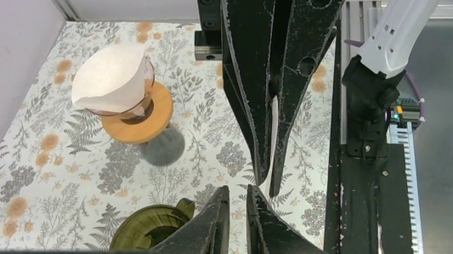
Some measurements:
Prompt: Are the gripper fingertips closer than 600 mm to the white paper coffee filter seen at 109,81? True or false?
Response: True.

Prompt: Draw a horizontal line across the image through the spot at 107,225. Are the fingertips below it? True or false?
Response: False.

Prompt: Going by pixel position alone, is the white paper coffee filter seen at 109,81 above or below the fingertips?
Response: Above.

